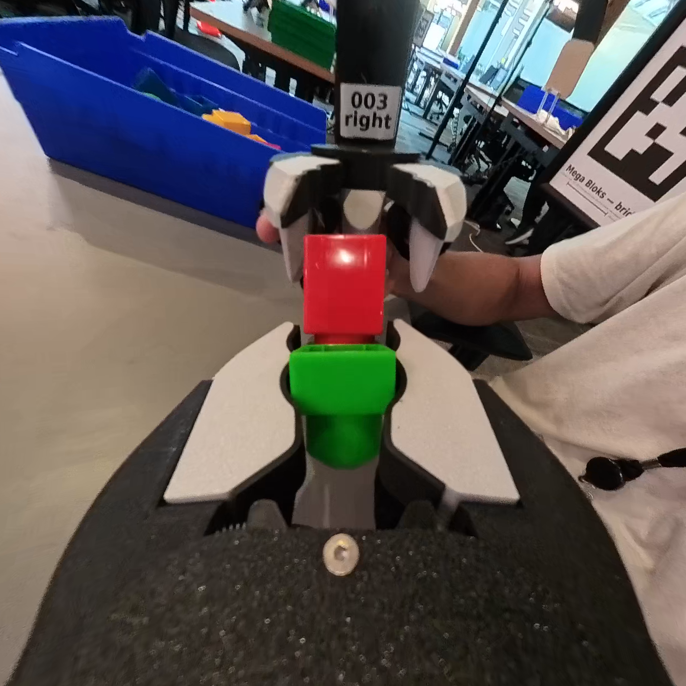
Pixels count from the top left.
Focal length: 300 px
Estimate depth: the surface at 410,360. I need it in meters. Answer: 0.101 m.
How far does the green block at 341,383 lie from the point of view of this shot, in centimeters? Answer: 8.8 cm.
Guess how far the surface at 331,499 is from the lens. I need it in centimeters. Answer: 20.7 cm.
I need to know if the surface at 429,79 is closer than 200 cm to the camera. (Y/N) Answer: N.
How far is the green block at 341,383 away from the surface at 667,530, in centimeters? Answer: 37.3 cm.
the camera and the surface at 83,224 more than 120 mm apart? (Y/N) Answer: Y.
